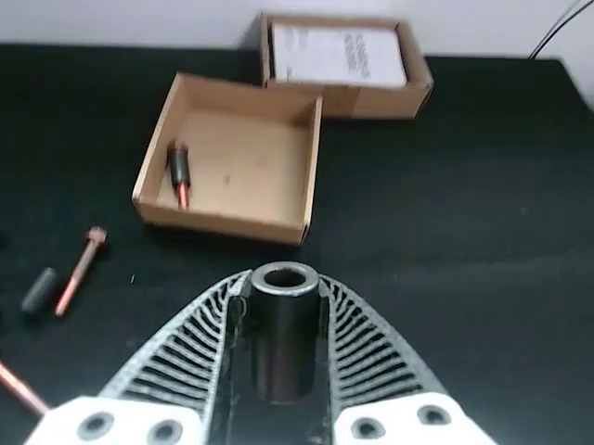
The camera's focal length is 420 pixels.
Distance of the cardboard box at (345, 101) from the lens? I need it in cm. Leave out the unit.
48.7
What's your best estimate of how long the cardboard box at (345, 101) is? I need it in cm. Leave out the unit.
19.4
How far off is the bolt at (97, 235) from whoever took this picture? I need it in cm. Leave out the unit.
38.1
